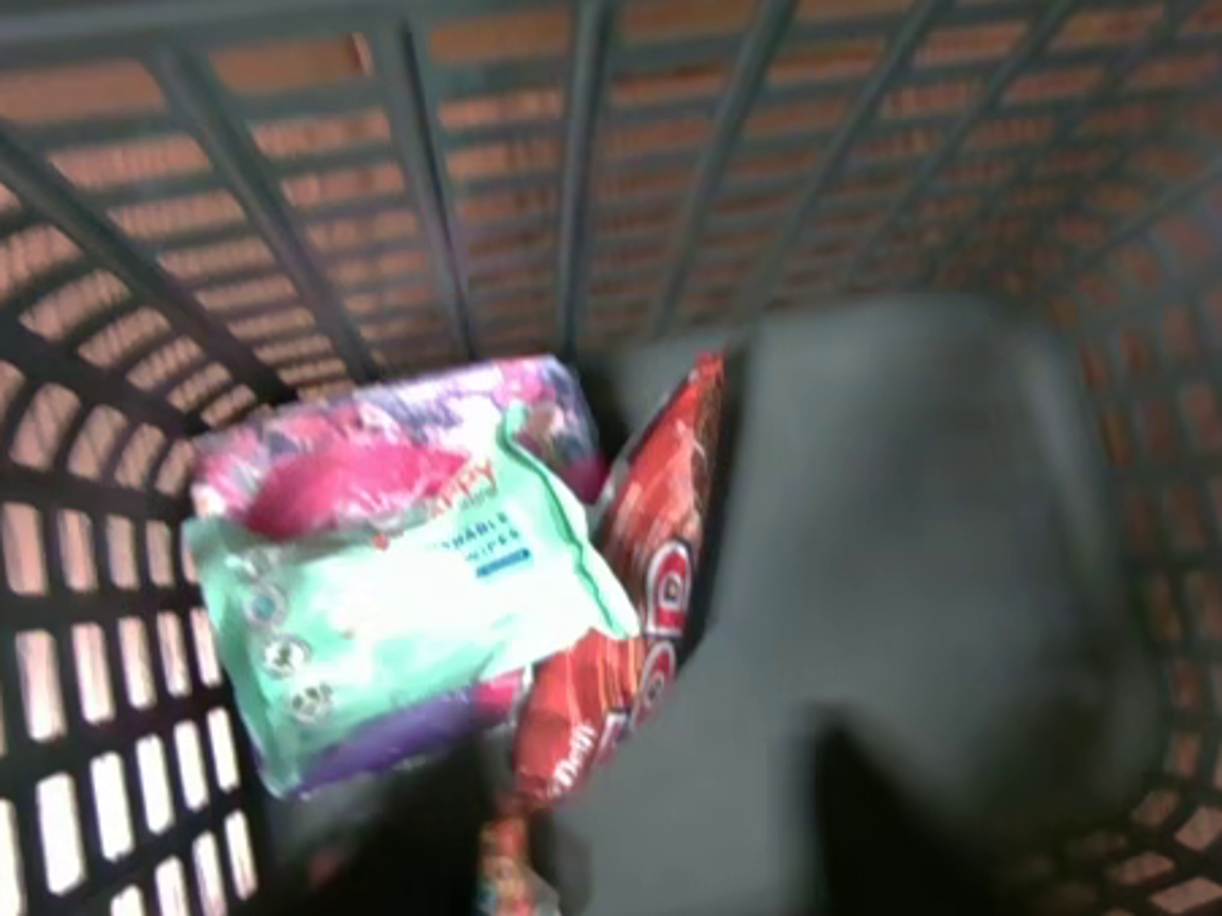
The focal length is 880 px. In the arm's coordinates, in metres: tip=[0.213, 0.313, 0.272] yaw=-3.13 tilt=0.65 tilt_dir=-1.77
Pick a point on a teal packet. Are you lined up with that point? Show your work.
Teal packet: at (375, 619)
Spot straight below the gripper: (548, 648)
Offset right in the image ≈ -0.051 m
Offset up in the image ≈ 0.009 m
Image right, in the arm's axes = (cos(yaw), sin(yaw)) = (cos(-3.13), sin(-3.13)) = (-1.000, -0.012)
Image up, in the arm's axes = (-sin(yaw), cos(yaw)) = (0.012, -1.000)
Move = offset right × image right + offset up × image up = -0.051 × (-1.000, -0.012) + 0.009 × (0.012, -1.000) = (0.051, -0.008) m
New position = tip + move = (0.213, 0.313) + (0.051, -0.008) = (0.264, 0.305) m
Distance to move = √(0.051² + (-0.008)²) = 0.052 m
Lined up (within 0.02 m)? 0.052 ≥ 0.02, so no
